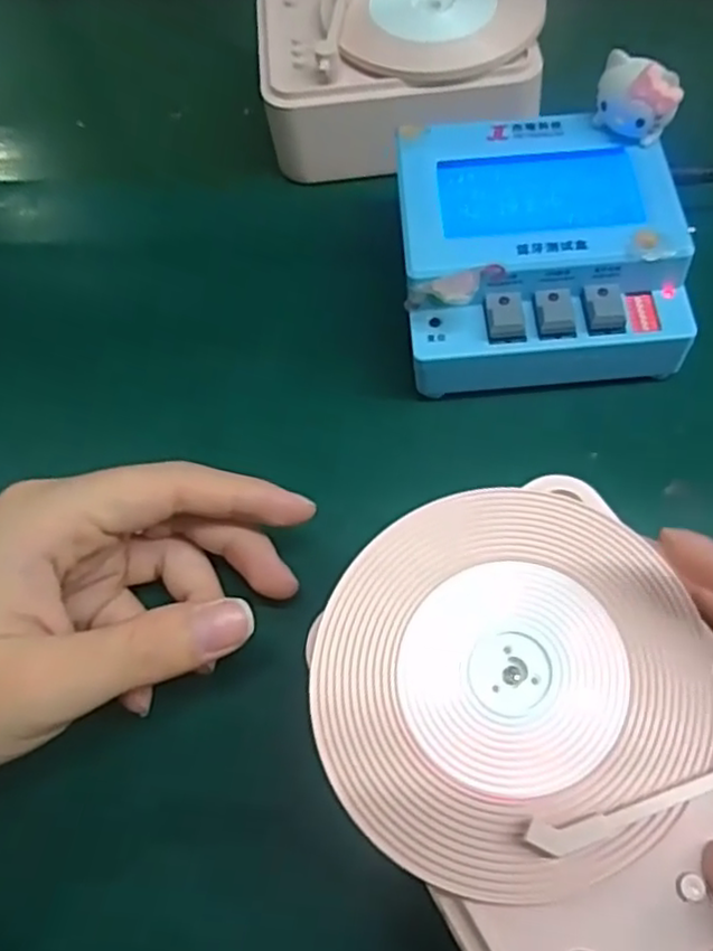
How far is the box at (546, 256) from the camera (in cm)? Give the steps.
Opposite edges: (403, 250), (695, 250)
Actual span ≈ 11.1 cm
Span in the image = 695 - 403 = 292 px
Focal length ≈ 730 px
Distance from the camera = focal length × actual span / span in the image = 730 × 11.1 / 292 = 27.8 cm
